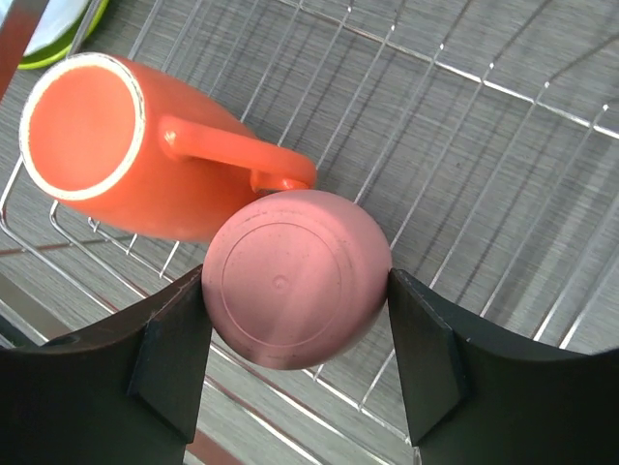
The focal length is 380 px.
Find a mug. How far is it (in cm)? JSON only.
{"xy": [123, 142], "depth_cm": 13.7}
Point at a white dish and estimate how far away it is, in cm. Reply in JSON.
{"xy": [52, 24], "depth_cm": 28.4}
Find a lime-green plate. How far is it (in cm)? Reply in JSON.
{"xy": [54, 52], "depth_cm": 28.8}
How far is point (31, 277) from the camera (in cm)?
30.3
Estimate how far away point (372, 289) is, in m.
0.13
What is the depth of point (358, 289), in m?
0.12
